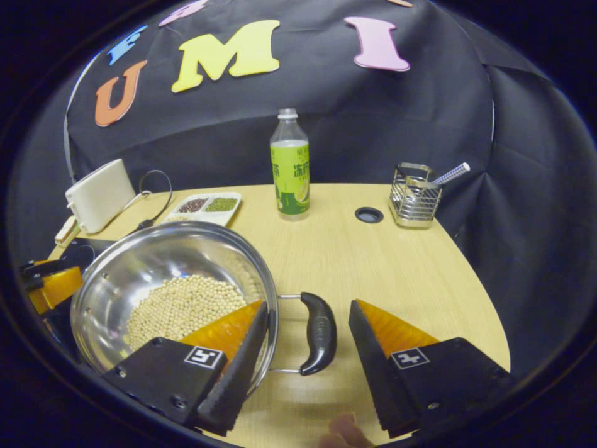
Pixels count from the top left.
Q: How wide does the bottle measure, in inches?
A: 2.4
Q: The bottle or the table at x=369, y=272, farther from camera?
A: bottle
